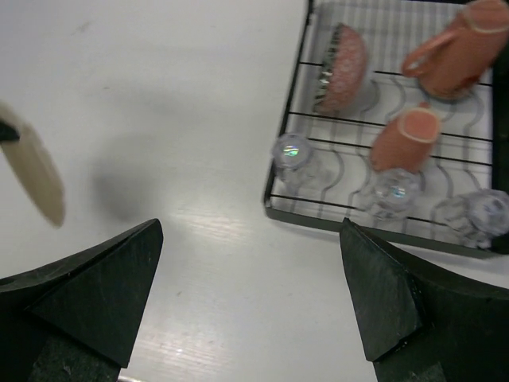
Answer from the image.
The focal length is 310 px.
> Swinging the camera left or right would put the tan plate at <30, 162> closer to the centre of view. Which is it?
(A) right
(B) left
B
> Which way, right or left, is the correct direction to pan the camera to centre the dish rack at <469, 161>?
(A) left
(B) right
B
